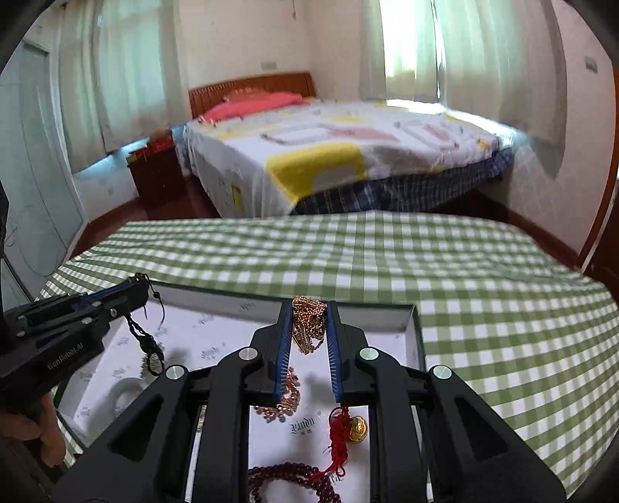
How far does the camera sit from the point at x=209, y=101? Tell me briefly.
Close to 183 centimetres.

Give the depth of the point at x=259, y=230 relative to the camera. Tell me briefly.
Maybe 37 centimetres.

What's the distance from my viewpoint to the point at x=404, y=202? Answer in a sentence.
The point at x=404, y=202 sits about 62 centimetres away.

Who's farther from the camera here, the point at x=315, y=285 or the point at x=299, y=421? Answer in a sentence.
The point at x=315, y=285 is the more distant one.

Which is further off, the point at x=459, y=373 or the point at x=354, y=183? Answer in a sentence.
The point at x=354, y=183 is the more distant one.

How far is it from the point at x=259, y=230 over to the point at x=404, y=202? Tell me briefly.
~44 centimetres

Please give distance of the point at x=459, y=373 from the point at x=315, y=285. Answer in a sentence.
My estimate is 17 centimetres.

